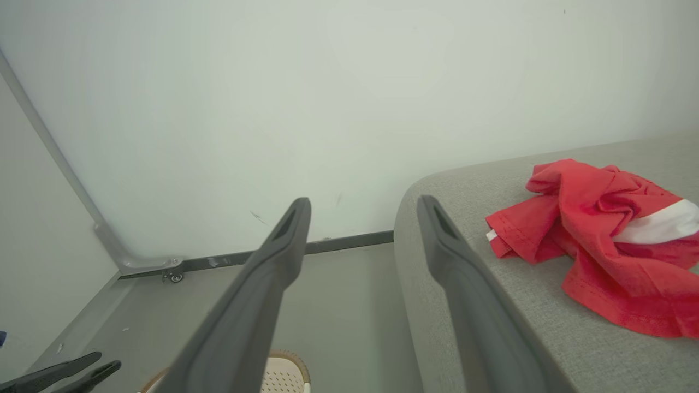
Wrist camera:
The distance between the camera and pixel [108, 332] comes out to 30 inches.
The range from the camera to pixel [645, 88] is 25 inches.
The distance of pixel [255, 307] from pixel [304, 149] is about 28 inches.
From the lens, pixel [73, 36] is about 23 inches away.
Looking through the camera, pixel [100, 100] is about 26 inches away.
Pixel [255, 307] has a depth from the camera of 3 inches.
